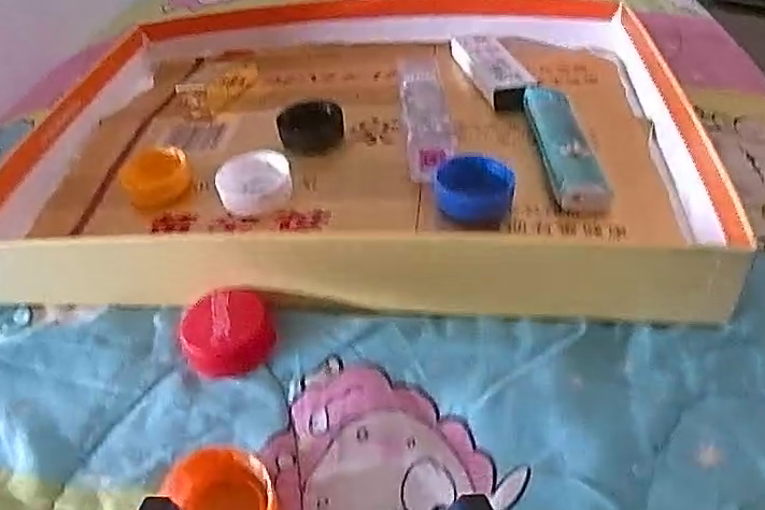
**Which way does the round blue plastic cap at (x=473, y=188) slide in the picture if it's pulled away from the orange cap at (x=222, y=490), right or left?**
right

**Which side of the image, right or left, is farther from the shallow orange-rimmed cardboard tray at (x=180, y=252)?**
right

